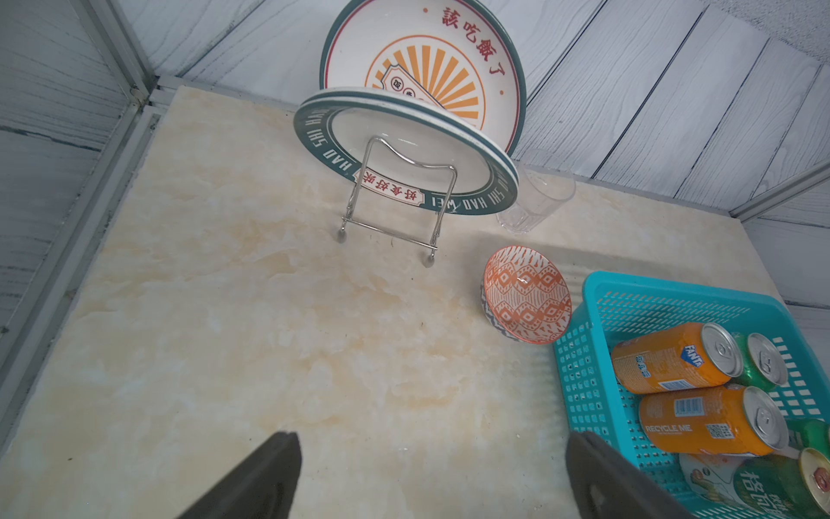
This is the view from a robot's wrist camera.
### Looking at the image, is the orange can at [727, 418] situated on the gripper's left or right?
a. right
b. left
a.

### What left-right shift would put the TCP in line with the orange-patterned bowl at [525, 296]?
a. 13.4 centimetres to the left
b. 13.4 centimetres to the right
b.

### Distance from the jaw tips to the orange-patterned bowl along the approach axis?
a. 14.9 centimetres
b. 26.5 centimetres
b.

### What is the Euclidean distance from the gripper fingertips to the turquoise basket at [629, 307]?
a. 9.2 centimetres
b. 36.2 centimetres
c. 18.3 centimetres
b.

### how much further does the gripper need to advance to be level with the orange can at [727, 418]
a. 6.2 centimetres
b. 13.1 centimetres
c. 27.5 centimetres
d. 57.8 centimetres
b.

